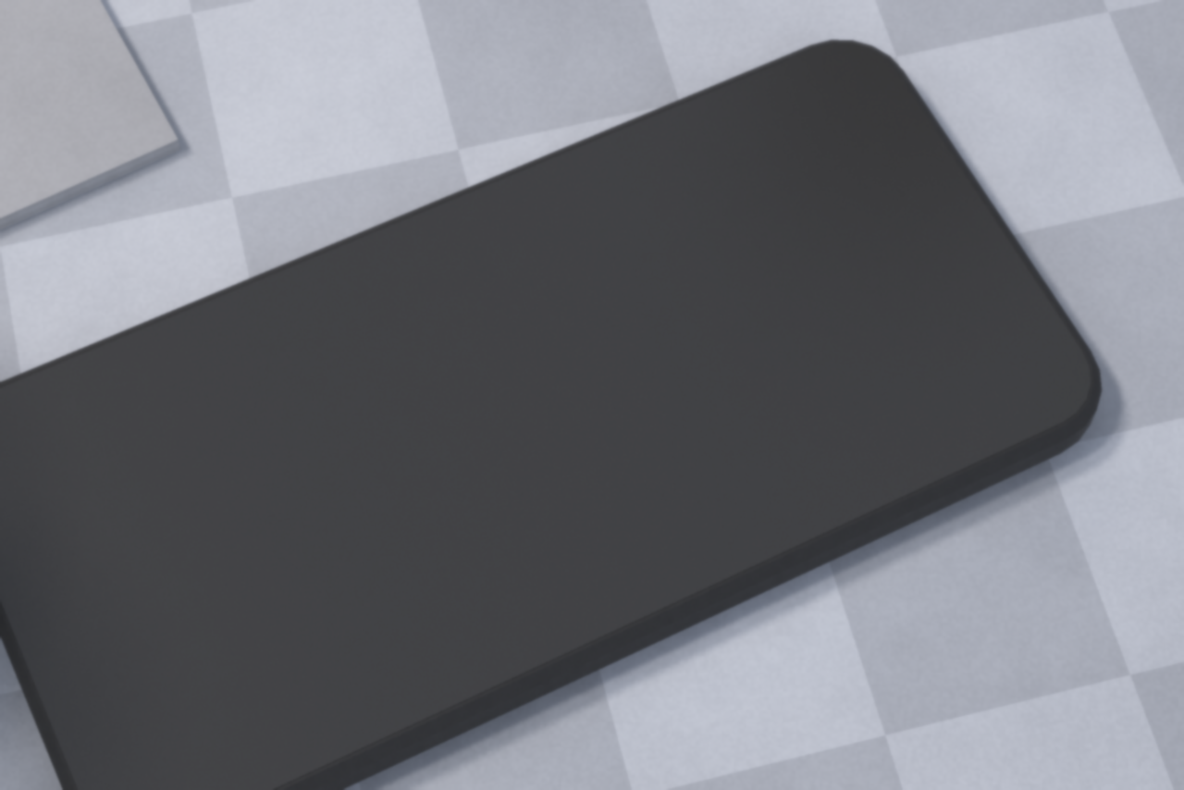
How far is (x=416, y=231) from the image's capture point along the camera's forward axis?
350 mm

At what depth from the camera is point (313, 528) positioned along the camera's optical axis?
0.33 metres

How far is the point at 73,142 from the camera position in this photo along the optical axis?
36.3 centimetres

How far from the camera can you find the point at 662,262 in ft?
1.14

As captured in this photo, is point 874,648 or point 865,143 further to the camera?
point 865,143

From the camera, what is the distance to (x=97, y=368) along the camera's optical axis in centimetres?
33.9

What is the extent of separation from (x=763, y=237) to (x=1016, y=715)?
80mm

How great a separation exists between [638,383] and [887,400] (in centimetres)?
3.6

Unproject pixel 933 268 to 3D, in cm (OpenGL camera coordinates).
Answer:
(5.1, 1.9, -34.8)

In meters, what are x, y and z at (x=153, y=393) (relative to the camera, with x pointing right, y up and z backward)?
(-0.063, 0.000, -0.338)

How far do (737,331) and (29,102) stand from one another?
0.12 metres

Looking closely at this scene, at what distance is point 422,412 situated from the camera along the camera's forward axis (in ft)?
1.10

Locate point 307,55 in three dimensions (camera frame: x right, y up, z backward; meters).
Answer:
(-0.046, 0.054, -0.374)

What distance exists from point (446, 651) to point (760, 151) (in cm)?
9.3

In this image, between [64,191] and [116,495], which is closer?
[116,495]

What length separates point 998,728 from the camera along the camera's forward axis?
12.76 inches

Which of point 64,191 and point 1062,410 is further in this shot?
point 64,191

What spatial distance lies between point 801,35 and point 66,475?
13.6 centimetres

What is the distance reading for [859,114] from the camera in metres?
0.36

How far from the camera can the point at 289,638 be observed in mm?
321

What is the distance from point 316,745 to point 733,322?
8.7 cm
